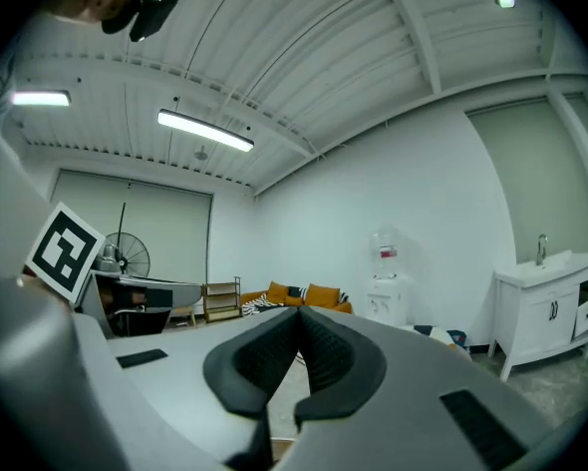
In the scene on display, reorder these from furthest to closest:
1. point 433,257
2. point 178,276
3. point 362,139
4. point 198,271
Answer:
point 198,271, point 178,276, point 362,139, point 433,257

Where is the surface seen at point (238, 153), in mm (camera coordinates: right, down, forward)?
(-960, -1402, 2328)

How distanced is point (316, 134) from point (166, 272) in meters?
3.460

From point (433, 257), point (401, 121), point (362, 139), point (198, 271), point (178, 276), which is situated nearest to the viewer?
point (433, 257)

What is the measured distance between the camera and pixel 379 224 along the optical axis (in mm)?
1537

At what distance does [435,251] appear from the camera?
3.554 ft

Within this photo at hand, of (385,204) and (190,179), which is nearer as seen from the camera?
(385,204)

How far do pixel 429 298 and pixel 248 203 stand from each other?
11.975 ft

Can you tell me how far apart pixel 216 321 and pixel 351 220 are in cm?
276.0

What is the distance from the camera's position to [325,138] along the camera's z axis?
197.7 centimetres

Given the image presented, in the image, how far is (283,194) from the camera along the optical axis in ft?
9.487

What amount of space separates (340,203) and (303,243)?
0.857 m

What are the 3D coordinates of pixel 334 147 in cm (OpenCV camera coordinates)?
(61.7, -137.8, 209.5)

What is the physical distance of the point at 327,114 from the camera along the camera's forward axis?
1.603 m

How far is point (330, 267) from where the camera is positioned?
6.427ft

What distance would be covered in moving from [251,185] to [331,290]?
2.931m

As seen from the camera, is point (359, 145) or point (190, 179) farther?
point (190, 179)

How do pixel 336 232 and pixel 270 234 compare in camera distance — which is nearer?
pixel 336 232

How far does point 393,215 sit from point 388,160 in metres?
0.679

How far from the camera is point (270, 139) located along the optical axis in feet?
6.775

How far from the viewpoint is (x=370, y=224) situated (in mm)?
1613

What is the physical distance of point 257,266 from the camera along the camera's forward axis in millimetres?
3338

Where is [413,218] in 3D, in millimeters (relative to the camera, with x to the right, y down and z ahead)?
(1203, -176, 1267)
